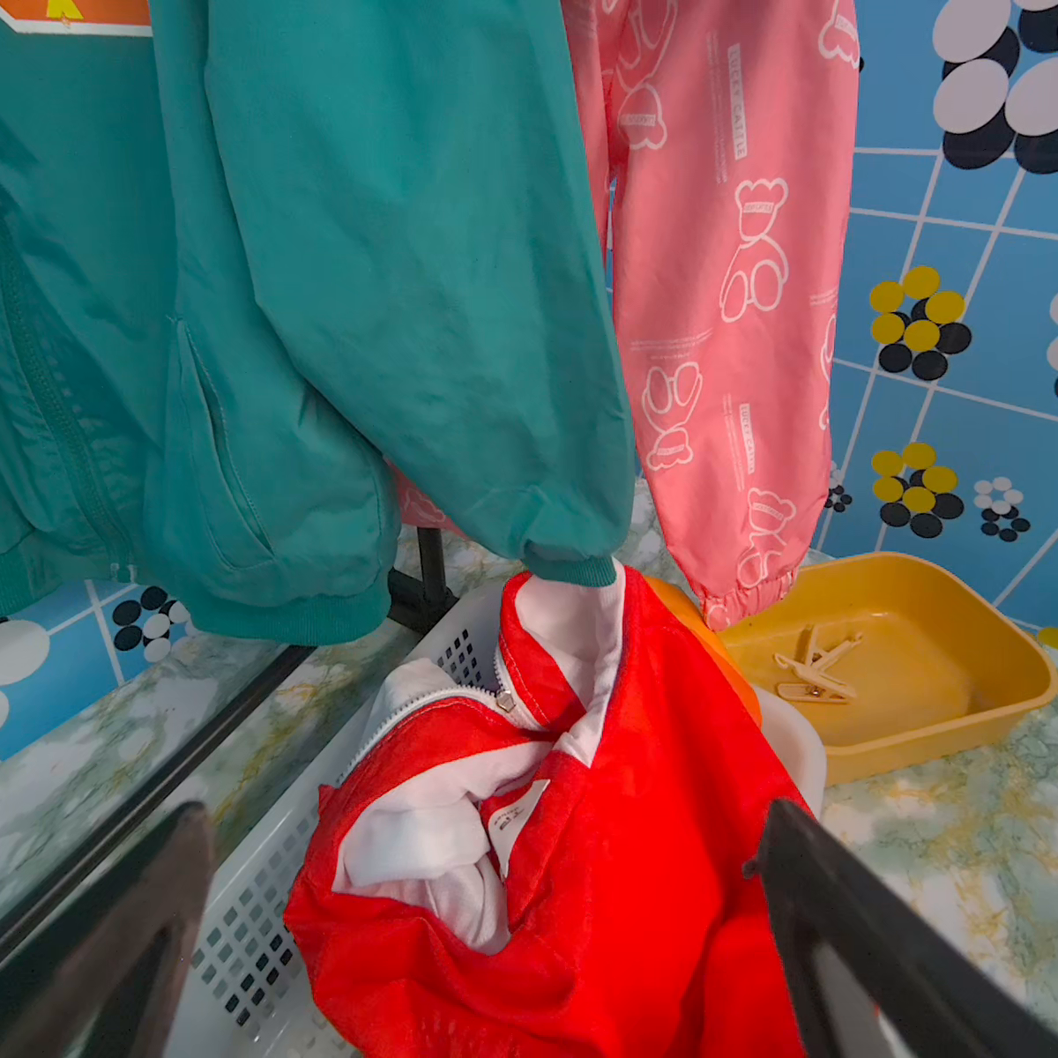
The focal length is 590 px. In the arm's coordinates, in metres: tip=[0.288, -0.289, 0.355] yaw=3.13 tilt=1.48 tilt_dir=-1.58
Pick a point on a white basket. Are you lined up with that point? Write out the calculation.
White basket: pixel (247, 1011)
Going straight down, the gripper lands: below the image
Error right in the image ≈ -0.144 m
Error up in the image ≈ 0.088 m
Image right, in the arm's axes = (cos(yaw), sin(yaw)) = (cos(3.13), sin(3.13)) = (-1.000, 0.012)
Image up, in the arm's axes = (-sin(yaw), cos(yaw)) = (-0.012, -1.000)
Move = error right × image right + error up × image up = -0.144 × (-1.000, 0.012) + 0.088 × (-0.012, -1.000) = (0.143, -0.090) m
Target = tip + move = (0.288, -0.289) + (0.143, -0.090) = (0.431, -0.379) m
Distance to move = √(0.143² + (-0.090)²) = 0.169 m
Lined up (within 0.02 m)? 0.169 ≥ 0.02, so no
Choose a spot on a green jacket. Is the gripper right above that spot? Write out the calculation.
Green jacket: pixel (112, 365)
Going straight down, the gripper lands: below the image
Error right in the image ≈ -0.159 m
Error up in the image ≈ 0.198 m
Image right, in the arm's axes = (cos(yaw), sin(yaw)) = (cos(3.13), sin(3.13)) = (-1.000, 0.012)
Image up, in the arm's axes = (-sin(yaw), cos(yaw)) = (-0.012, -1.000)
Move = error right × image right + error up × image up = -0.159 × (-1.000, 0.012) + 0.198 × (-0.012, -1.000) = (0.157, -0.200) m
Target = tip + move = (0.288, -0.289) + (0.157, -0.200) = (0.445, -0.489) m
Distance to move = √(0.157² + (-0.200)²) = 0.254 m
Lined up (within 0.02 m)? 0.254 ≥ 0.02, so no
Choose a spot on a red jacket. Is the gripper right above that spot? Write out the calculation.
Red jacket: pixel (529, 905)
Going straight down, the gripper lands: below the image
Error right in the image ≈ 0.018 m
Error up in the image ≈ 0.088 m
Image right, in the arm's axes = (cos(yaw), sin(yaw)) = (cos(3.13), sin(3.13)) = (-1.000, 0.012)
Image up, in the arm's axes = (-sin(yaw), cos(yaw)) = (-0.012, -1.000)
Move = error right × image right + error up × image up = 0.018 × (-1.000, 0.012) + 0.088 × (-0.012, -1.000) = (-0.019, -0.088) m
Target = tip + move = (0.288, -0.289) + (-0.019, -0.088) = (0.269, -0.377) m
Distance to move = √((-0.019)² + (-0.088)²) = 0.090 m
Lined up (within 0.02 m)? 0.090 ≥ 0.02, so no
